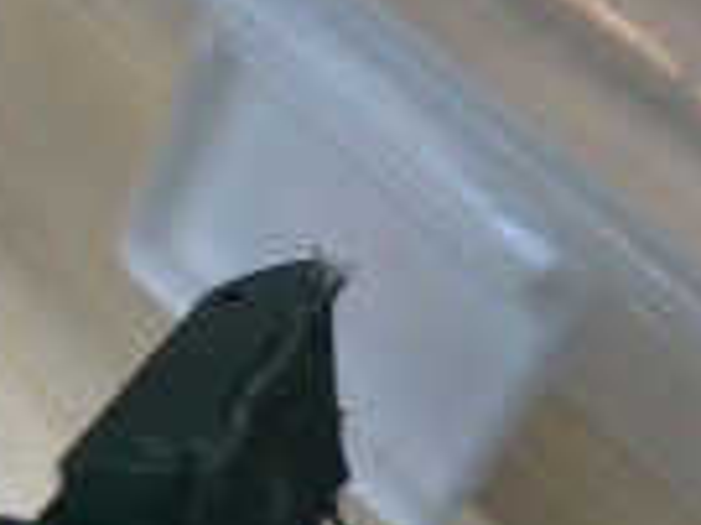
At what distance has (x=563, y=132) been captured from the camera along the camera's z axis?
0.24m

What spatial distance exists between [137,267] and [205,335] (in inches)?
3.89

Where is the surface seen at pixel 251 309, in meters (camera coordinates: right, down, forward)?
(-0.007, 0.004, 0.092)

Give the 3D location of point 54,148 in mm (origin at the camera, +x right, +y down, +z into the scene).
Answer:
(-62, -25, 260)

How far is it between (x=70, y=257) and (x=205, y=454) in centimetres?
18.2

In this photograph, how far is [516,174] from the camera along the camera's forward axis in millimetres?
131

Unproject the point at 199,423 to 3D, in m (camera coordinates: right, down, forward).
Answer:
(-0.009, 0.010, 0.076)

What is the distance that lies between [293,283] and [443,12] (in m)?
0.17

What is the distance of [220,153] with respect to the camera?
0.17 m

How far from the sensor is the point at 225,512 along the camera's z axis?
0.08 m

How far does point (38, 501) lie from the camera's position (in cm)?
22.9

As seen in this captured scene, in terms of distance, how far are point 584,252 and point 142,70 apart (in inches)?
6.23

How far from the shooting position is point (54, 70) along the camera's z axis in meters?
0.27

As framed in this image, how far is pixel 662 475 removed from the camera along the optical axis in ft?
0.68

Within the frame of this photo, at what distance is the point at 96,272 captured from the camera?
246 mm

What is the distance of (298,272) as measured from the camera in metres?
0.10
